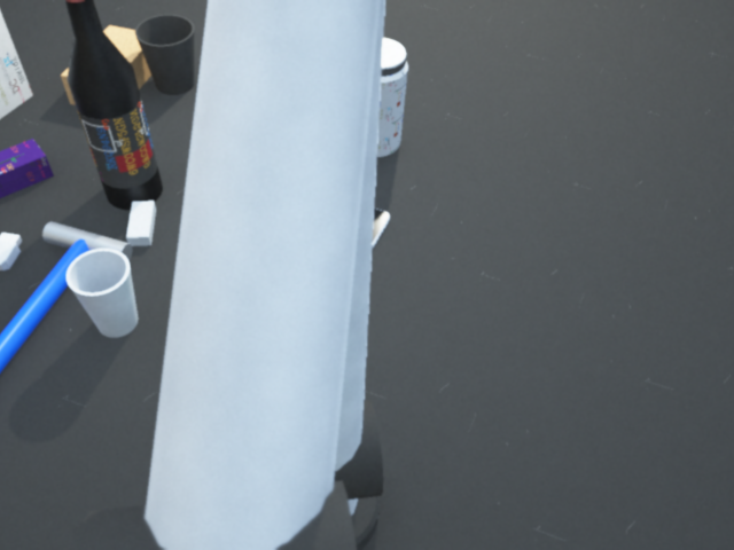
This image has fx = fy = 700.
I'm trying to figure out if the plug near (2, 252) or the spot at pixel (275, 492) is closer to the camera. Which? the spot at pixel (275, 492)
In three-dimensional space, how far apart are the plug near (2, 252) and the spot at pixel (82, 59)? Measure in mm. 262 mm
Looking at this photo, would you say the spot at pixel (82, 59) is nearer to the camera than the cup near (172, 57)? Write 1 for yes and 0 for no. 1
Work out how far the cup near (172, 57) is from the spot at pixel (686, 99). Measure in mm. 807 mm
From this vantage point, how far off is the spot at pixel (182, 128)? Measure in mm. 1043 mm
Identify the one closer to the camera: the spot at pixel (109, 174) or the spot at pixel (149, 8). the spot at pixel (109, 174)
